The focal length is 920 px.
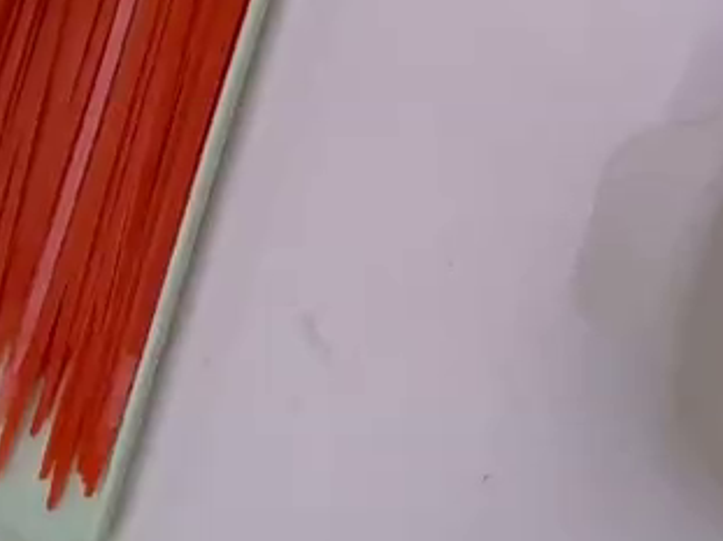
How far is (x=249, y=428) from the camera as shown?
321mm

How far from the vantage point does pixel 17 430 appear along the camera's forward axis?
1.156ft

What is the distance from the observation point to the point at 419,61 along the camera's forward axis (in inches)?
11.84

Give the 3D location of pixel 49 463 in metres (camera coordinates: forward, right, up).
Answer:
(0.344, -0.113, -0.070)

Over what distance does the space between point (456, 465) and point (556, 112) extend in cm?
11.7

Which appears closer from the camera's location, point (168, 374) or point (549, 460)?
point (549, 460)

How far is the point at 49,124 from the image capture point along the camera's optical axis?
343 millimetres

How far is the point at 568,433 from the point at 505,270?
0.054m

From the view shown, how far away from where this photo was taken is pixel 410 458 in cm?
30.0

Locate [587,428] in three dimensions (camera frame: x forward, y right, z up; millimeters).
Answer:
(279, 69, -48)

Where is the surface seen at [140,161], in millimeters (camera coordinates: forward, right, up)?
(327, -78, 39)

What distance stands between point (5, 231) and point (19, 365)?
51mm

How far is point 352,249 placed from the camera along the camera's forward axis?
1.012 ft

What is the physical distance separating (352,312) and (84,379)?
10.4 cm

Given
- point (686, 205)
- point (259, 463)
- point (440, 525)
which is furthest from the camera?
point (259, 463)

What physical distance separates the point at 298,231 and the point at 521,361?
8.8 cm

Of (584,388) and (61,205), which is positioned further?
(61,205)

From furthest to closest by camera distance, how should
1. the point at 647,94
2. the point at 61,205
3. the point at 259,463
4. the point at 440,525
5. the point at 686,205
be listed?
the point at 61,205, the point at 259,463, the point at 440,525, the point at 647,94, the point at 686,205

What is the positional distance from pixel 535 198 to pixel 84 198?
0.164 m

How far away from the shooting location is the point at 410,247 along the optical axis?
0.987 feet

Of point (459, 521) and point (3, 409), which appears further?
point (3, 409)

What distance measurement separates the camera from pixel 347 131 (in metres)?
0.309

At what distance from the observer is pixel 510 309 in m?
0.288
